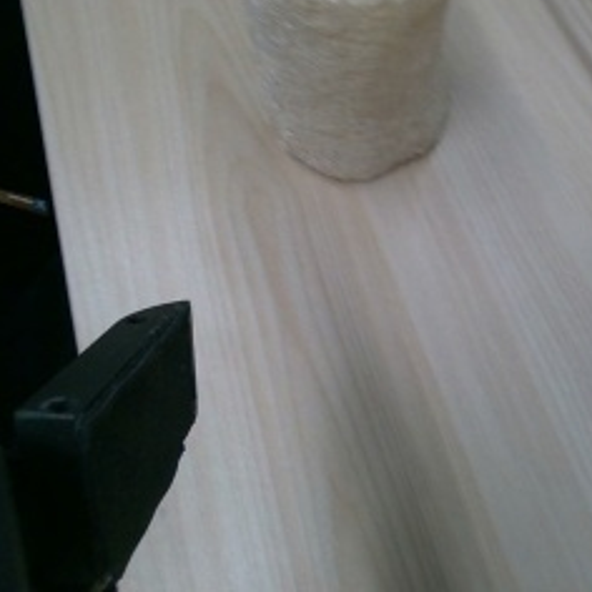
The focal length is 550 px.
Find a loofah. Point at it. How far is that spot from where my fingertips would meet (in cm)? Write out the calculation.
Where the fingertips would meet: pixel (390, 322), depth ≈ 11.2 cm
Loofah: pixel (347, 41), depth ≈ 13.8 cm
Ahead = object depth − fingertip depth = 13.8 − 11.2 = 2.6 cm
Right of the fingertips ≈ -0.9 cm
Down from the fingertips ≈ -7.0 cm
Straight-line distance = √(ahead² + right² + down²) = √(2.6² + (-0.9)² + (-7.0)²) = 7.5 cm
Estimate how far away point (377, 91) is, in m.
0.158
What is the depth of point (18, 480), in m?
0.062
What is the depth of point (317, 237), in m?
0.190
